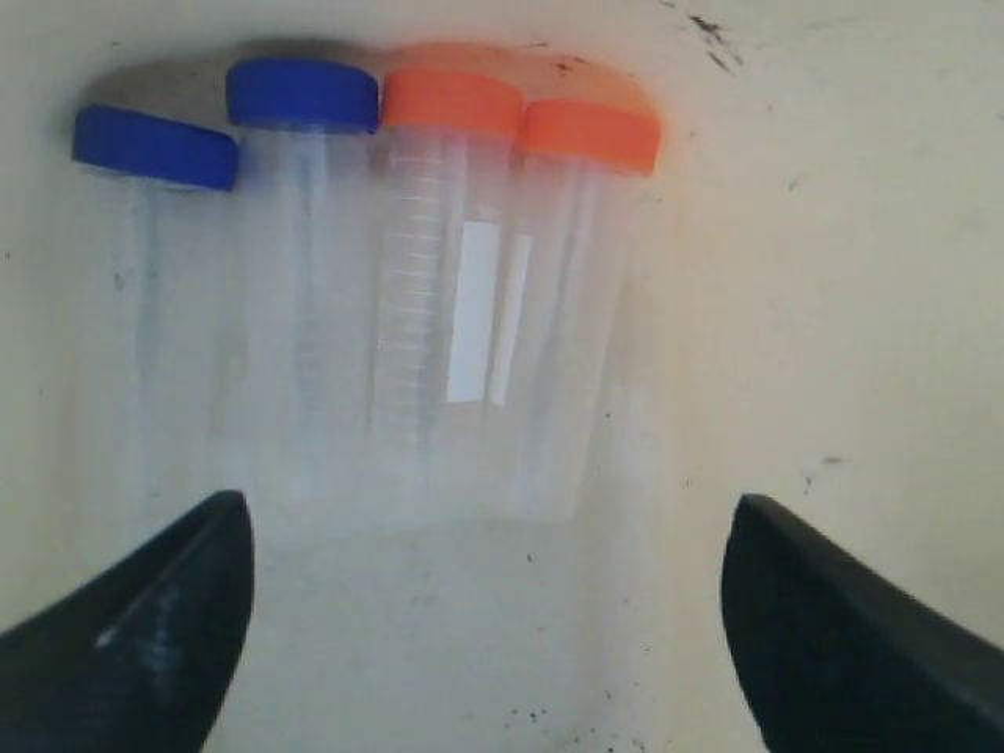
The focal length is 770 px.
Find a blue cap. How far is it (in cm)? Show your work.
Position in the image: (116, 140)
Opposite edges: (149, 178), (161, 118)
Apparent size = sqrt((161 - 149)^2 + (178 - 118)^2) = 61 px
Physical size: about 1.3 cm
Depth = focal length * physical size / apparent size = 770 * 1.3 / 61 = 16.4 cm
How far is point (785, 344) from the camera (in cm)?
16.3
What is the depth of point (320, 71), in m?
0.17
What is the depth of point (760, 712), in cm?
11.0
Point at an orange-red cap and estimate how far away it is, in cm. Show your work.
Position in the image: (615, 137)
Opposite edges: (525, 121), (658, 145)
Apparent size = sqrt((658 - 525)^2 + (145 - 121)^2) = 135 px
Physical size: about 3.3 cm
Depth = focal length * physical size / apparent size = 770 * 3.3 / 135 = 18.8 cm
